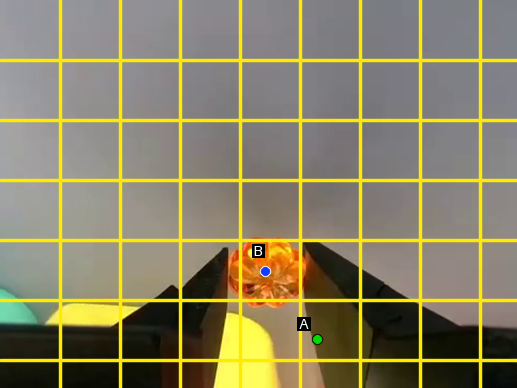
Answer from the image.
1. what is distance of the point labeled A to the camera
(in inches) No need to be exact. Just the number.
4
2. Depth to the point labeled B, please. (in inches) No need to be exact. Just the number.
4
